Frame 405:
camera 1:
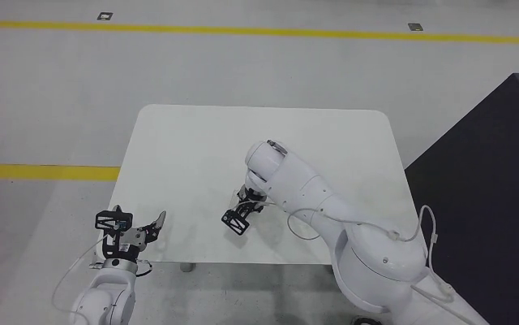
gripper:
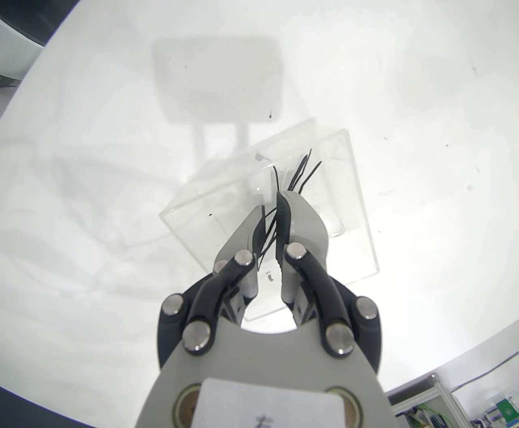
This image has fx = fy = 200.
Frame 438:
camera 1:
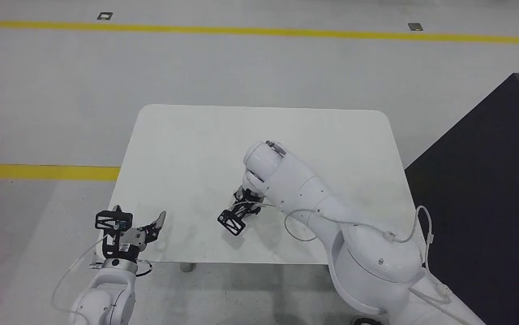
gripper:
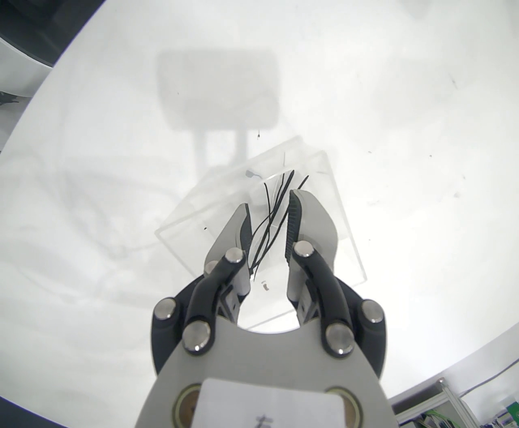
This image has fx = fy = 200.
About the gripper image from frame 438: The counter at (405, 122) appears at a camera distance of 13 centimeters.
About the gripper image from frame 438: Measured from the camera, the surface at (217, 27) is 10 centimeters away.
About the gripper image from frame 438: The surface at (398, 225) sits 17 centimeters from the camera.
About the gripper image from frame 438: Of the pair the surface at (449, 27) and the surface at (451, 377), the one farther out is the surface at (451, 377).
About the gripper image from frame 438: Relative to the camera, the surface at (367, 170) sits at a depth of 14 centimeters.
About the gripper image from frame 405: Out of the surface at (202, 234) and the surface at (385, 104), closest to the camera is the surface at (385, 104).
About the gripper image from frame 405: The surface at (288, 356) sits 5 centimeters from the camera.
